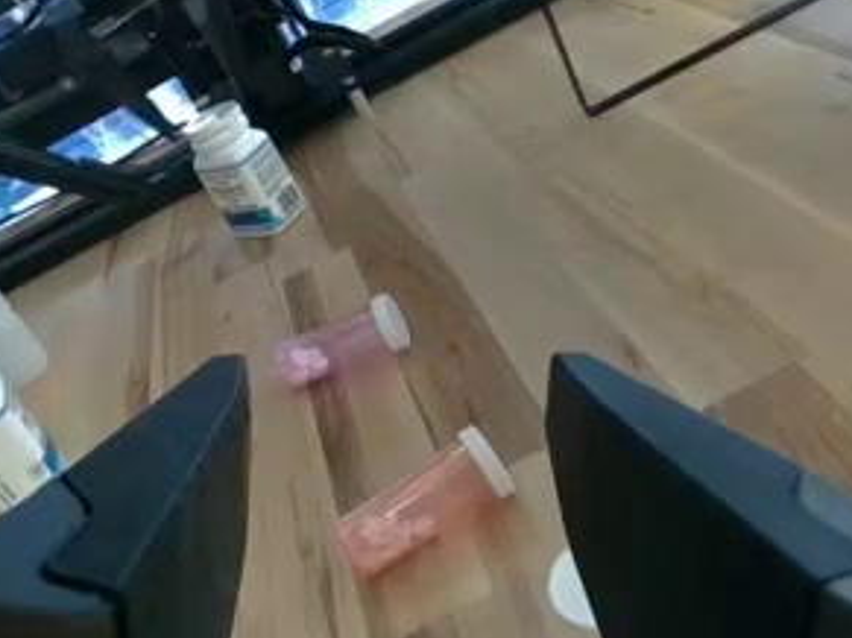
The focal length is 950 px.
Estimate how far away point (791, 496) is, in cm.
7.1
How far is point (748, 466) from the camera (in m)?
0.076
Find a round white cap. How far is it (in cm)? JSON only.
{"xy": [475, 446], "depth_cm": 33.6}
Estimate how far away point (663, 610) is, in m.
0.079
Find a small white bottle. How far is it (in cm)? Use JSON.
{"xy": [241, 171], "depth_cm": 59.1}
